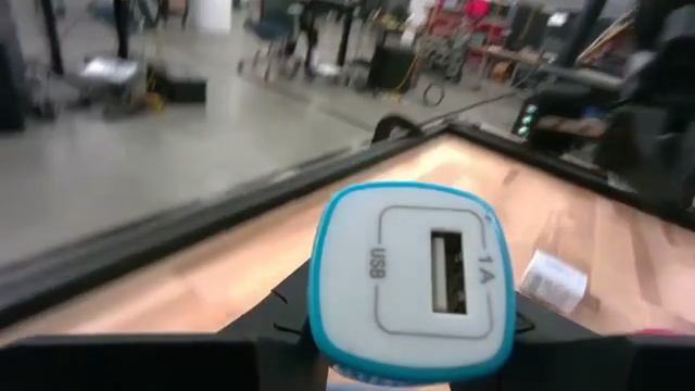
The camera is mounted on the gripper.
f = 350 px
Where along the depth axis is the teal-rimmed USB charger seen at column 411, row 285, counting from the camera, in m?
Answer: The depth is 0.06 meters.
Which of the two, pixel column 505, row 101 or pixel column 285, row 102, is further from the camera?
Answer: Pixel column 505, row 101 is farther.
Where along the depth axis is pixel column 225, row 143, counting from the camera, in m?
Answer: It's roughly 2.32 meters from the lens.
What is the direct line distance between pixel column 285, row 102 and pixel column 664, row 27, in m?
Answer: roughly 3.21 meters
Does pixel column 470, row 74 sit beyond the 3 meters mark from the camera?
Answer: Yes.
